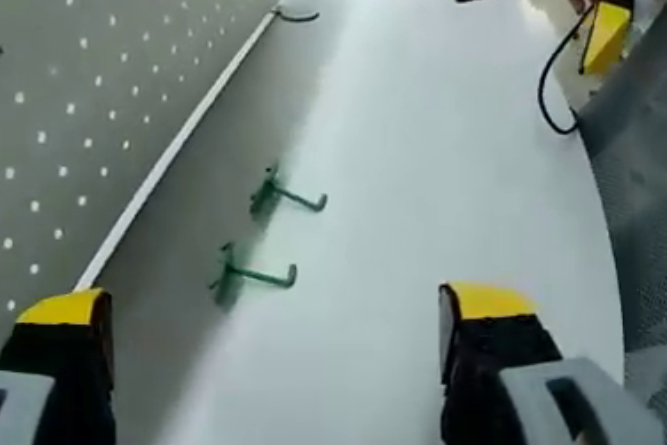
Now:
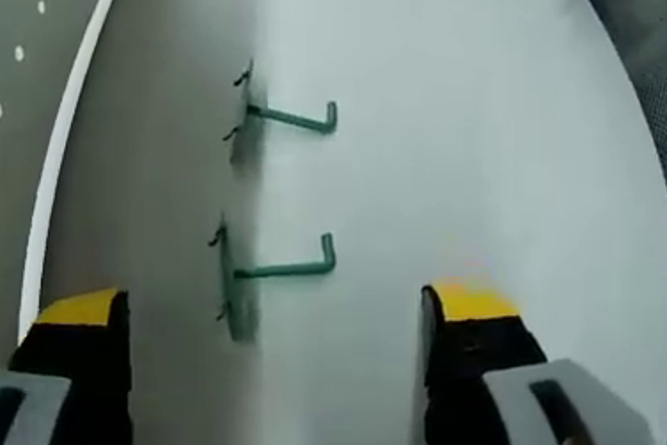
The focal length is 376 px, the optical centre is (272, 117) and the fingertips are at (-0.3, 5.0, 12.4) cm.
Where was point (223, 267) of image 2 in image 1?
[225, 261]
